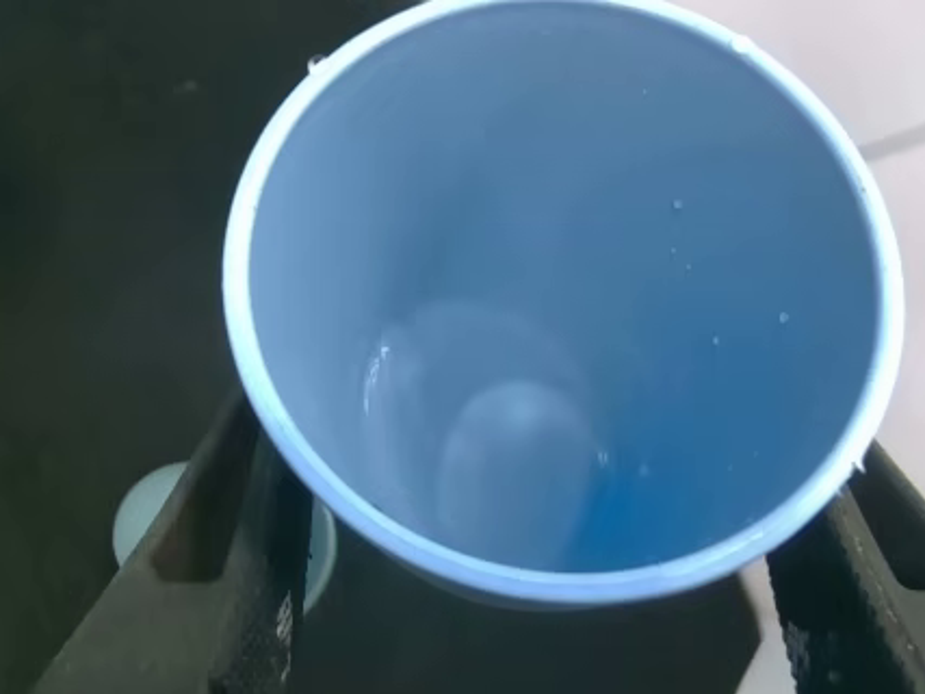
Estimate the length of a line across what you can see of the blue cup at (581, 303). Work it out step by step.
Actual size: about 7.6 cm
Edge pixels: (226, 303), (902, 303)
Size in pixels = 902 - 226 = 676 px
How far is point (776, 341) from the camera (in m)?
0.100
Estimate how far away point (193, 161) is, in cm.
37.0
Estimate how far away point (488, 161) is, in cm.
11.3
